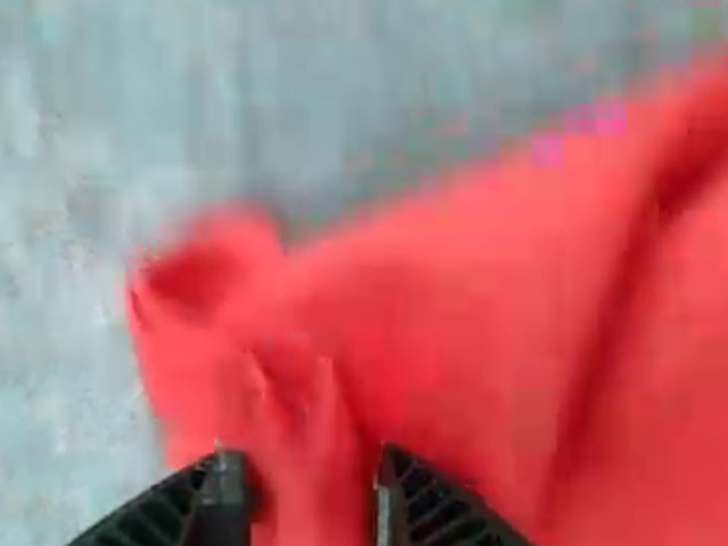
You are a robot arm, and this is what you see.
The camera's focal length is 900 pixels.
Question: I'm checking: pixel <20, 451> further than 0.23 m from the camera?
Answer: No.

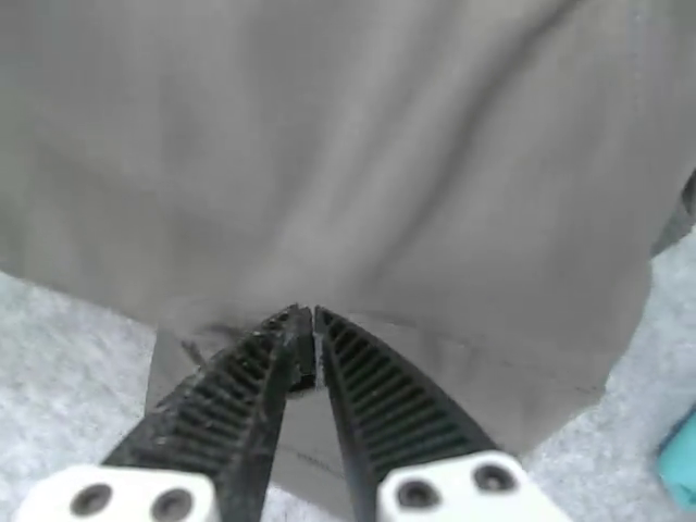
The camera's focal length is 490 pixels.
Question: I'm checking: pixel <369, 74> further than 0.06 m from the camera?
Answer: Yes.

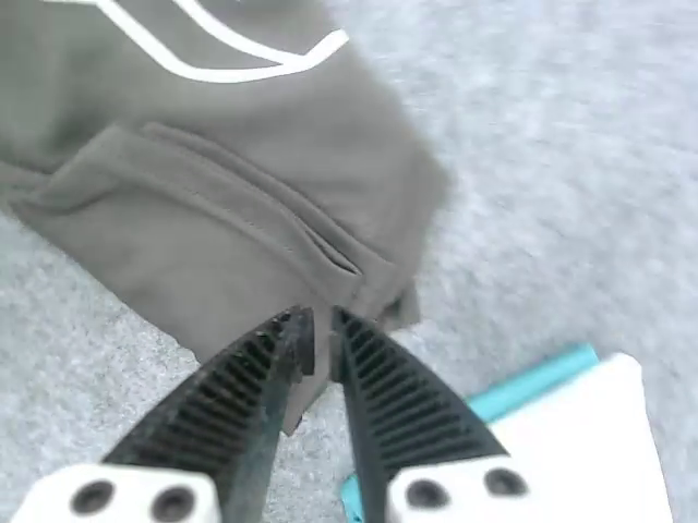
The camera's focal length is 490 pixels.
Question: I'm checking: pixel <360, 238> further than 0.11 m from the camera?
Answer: Yes.

